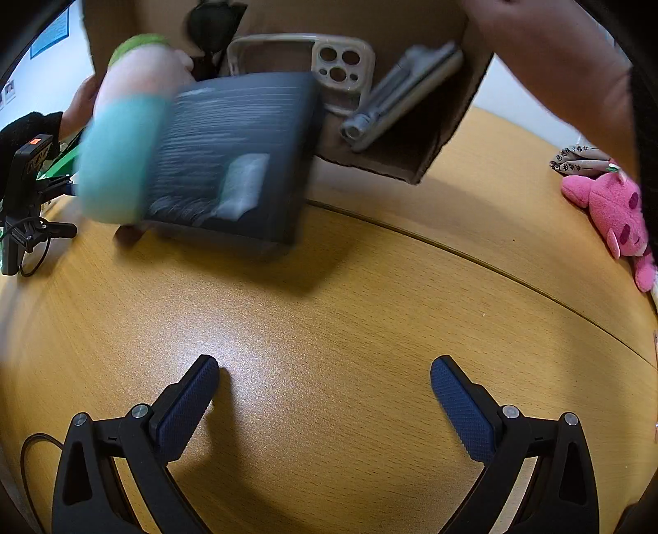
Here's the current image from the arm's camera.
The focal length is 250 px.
Operator: What's the z-distance of the spot at <352, 348> from the camera? Say it as you would aloud.
Robot: one hundred fourteen millimetres
Operator: The spot at <474, 426> further away than the spot at <385, 374>?
Robot: no
Operator: The spot at <175, 439> closer than the spot at <480, 174>?
Robot: yes
Operator: Let me know the depth of the spot at <510, 201>. Say it as you would aloud.
Robot: one hundred fifty-two millimetres
Operator: How far into the scene is the spot at <484, 162>, counting from the camera? Say it as you would aloud.
Robot: one hundred eighty-three millimetres
